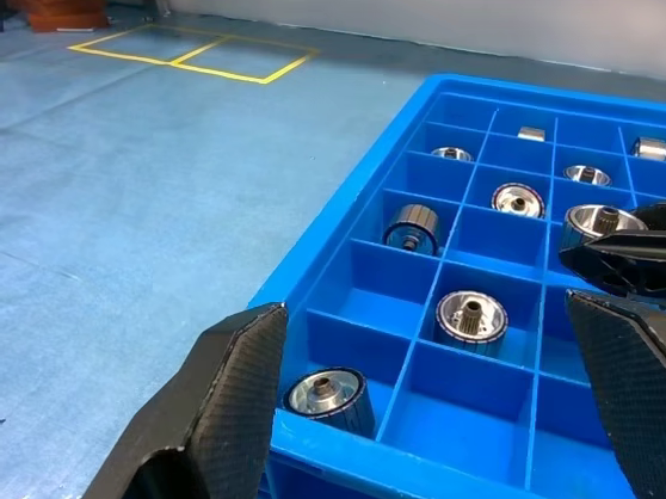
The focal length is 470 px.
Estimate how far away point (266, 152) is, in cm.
41.2
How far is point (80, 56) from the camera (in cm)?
60.4
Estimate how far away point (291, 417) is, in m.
0.148
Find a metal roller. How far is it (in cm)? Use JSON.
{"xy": [330, 396], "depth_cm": 18.2}
